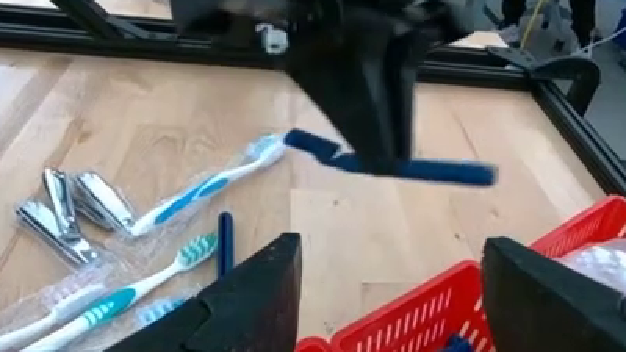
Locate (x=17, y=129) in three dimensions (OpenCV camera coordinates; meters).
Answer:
(-0.252, -0.040, 0.447)

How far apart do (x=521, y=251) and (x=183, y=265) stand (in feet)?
0.93

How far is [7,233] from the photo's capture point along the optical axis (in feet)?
1.17

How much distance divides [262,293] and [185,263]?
0.28 metres

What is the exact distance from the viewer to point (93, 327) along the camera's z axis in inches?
11.92

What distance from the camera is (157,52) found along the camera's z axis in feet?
1.84

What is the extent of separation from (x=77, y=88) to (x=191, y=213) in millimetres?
214

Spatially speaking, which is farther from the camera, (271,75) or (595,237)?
(271,75)

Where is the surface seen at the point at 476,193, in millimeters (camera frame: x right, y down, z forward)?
(145, 15, 444)

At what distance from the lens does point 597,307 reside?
0.227 ft

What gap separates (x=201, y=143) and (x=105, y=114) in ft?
0.31

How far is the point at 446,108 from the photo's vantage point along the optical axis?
555 mm

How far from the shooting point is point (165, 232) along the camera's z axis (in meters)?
0.37

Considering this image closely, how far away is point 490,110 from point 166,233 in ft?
1.24

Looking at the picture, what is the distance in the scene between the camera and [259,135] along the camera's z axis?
477 mm

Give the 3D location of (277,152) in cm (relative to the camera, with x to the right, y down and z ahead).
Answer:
(-3.1, -2.1, 45.9)

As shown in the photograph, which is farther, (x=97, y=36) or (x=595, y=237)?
(x=97, y=36)

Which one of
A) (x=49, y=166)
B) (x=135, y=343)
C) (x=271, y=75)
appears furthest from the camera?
(x=271, y=75)

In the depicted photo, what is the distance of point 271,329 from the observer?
0.260 ft

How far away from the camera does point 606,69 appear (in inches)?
108.49

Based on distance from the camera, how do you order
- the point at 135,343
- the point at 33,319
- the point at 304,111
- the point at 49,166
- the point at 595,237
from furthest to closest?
the point at 304,111, the point at 49,166, the point at 595,237, the point at 33,319, the point at 135,343

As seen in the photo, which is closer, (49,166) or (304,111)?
(49,166)

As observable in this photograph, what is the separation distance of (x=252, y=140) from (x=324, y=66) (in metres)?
0.23
